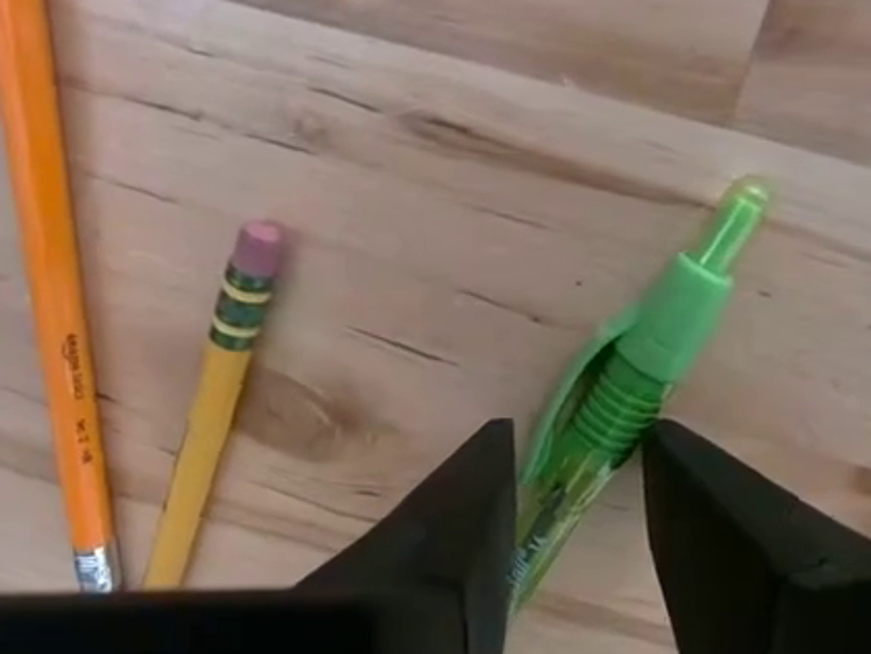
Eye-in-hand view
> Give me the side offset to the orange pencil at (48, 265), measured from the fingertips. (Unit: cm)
7.3 centimetres left to line up with the orange pencil at (48, 265).
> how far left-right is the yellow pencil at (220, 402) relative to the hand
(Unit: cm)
I'd say 5.2 centimetres left.
